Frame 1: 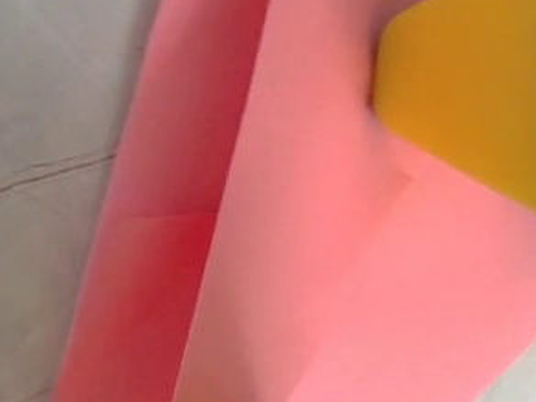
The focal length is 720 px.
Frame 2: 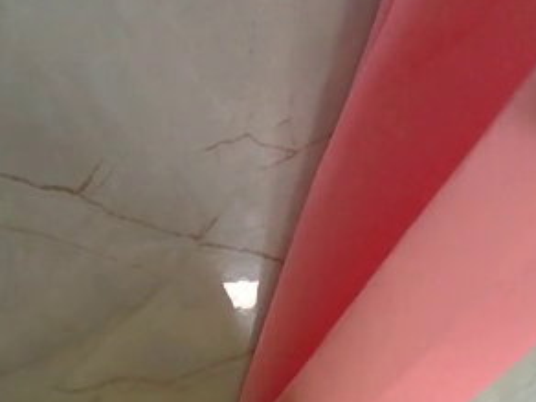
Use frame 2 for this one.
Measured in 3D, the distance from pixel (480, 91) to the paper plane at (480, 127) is 0.5 cm.
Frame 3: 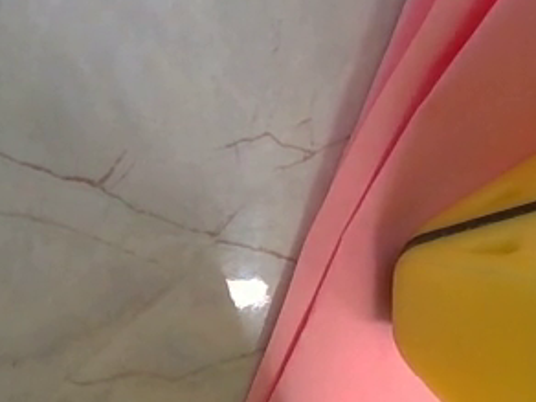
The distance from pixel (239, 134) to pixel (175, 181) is 0.8 cm.
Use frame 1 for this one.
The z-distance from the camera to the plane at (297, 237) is 10.1 cm.
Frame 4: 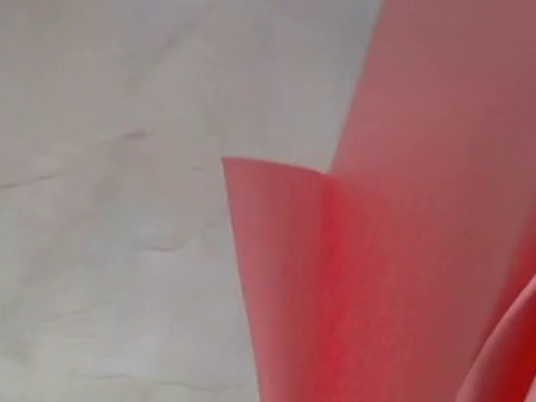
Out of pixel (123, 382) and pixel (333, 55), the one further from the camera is pixel (333, 55).
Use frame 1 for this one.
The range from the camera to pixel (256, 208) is 9.6 cm.
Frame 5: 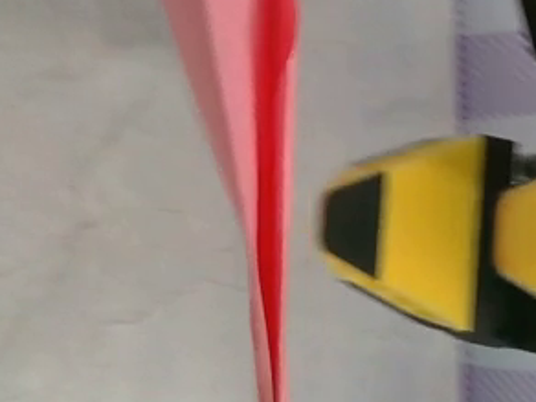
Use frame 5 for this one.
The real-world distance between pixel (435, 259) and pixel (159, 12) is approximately 20.2 cm.
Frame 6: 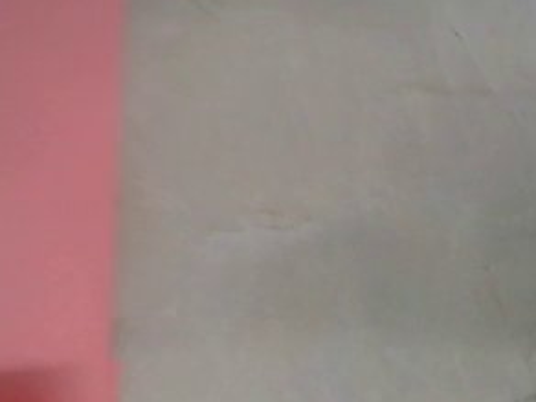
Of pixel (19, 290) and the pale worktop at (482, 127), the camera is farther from the pale worktop at (482, 127).
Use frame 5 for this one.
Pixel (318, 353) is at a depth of 47.0 cm.
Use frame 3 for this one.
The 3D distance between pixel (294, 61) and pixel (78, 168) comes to 2.6 cm.
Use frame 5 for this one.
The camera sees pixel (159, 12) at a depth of 34.0 cm.
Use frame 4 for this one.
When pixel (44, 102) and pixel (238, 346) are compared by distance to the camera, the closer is pixel (44, 102).
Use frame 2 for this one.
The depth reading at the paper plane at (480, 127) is 9.4 cm.
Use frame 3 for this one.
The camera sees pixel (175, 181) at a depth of 7.5 cm.
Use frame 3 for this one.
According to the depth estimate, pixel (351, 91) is 8.2 cm from the camera.
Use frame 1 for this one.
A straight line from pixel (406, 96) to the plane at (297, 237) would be 2.4 cm long.
